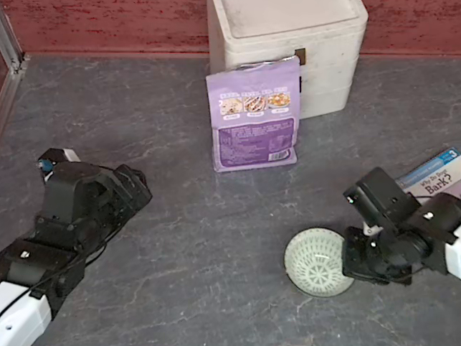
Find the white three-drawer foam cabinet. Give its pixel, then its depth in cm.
(312, 8), 98.9 cm
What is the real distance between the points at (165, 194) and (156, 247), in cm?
10.9
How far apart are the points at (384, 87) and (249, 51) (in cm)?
40.0
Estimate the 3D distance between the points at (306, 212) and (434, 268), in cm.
40.1
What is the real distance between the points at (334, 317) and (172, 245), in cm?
30.5
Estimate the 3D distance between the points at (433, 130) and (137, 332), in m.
0.708
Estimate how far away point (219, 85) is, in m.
0.917
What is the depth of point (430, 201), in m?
0.615
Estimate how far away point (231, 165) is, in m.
1.016
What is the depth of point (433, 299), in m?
0.880
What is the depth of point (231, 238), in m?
0.944
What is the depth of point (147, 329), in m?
0.845
